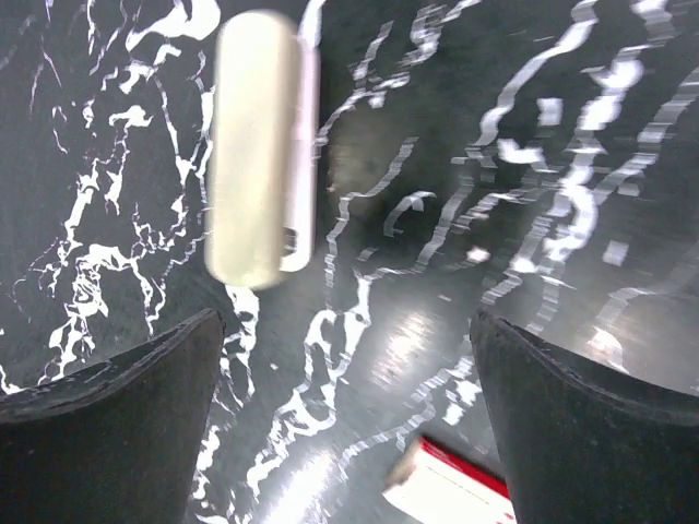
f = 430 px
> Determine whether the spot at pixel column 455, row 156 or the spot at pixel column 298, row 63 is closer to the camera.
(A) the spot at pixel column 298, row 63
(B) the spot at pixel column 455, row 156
A
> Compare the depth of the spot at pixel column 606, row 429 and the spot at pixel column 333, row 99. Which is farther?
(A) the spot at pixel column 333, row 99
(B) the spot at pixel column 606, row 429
A
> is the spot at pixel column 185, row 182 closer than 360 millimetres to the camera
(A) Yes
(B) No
A
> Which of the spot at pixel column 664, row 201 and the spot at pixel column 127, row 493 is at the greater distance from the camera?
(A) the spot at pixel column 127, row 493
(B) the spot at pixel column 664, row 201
B
